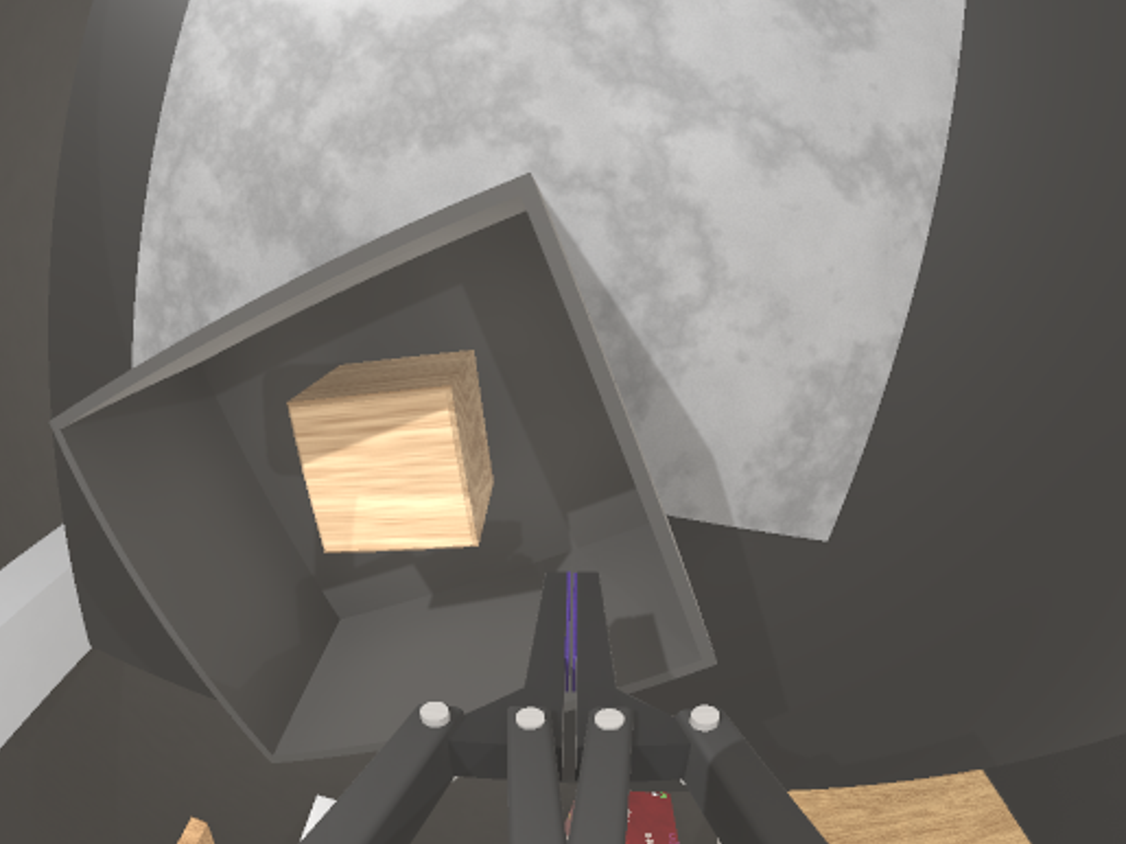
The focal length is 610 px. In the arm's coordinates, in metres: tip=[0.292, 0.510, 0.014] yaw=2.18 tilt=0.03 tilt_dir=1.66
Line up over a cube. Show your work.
Cube: at (396, 453)
Spot straight below the gripper: (567, 465)
Gap right in the image ≈ -0.046 m
Gap up in the image ≈ 0.022 m
Image right, in the arm's axes = (cos(yaw), sin(yaw)) = (cos(2.18), sin(2.18)) = (-0.572, 0.820)
Image up, in the arm's axes = (-sin(yaw), cos(yaw)) = (-0.820, -0.572)
Move = gap right * image right + gap up * image up = -0.046 * (-0.572, 0.820) + 0.022 * (-0.820, -0.572) = (0.008, -0.050) m
Goal = tip + move = (0.292, 0.510) + (0.008, -0.050) = (0.300, 0.460) m
Length of the move = sqrt(0.008^2 + (-0.050)^2) = 0.051 m
Already lined up (within 0.02 m)? 0.051 >= 0.02, so no
